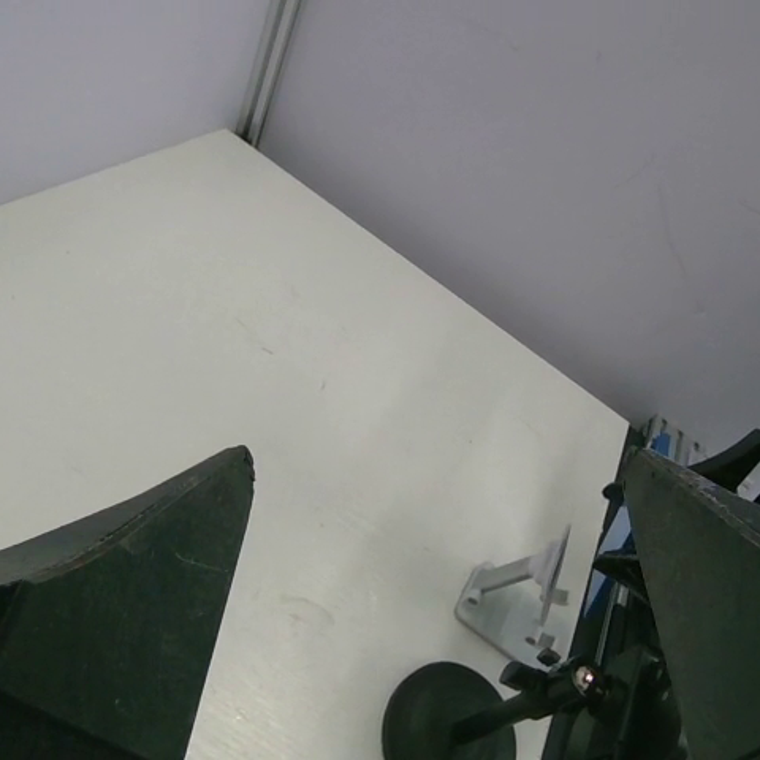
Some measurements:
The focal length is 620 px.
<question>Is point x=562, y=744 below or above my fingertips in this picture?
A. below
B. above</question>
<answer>A</answer>
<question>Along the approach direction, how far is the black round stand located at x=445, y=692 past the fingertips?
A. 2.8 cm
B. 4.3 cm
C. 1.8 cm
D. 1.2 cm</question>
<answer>B</answer>
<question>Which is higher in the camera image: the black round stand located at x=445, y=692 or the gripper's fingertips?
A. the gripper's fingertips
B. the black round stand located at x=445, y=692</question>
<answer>A</answer>
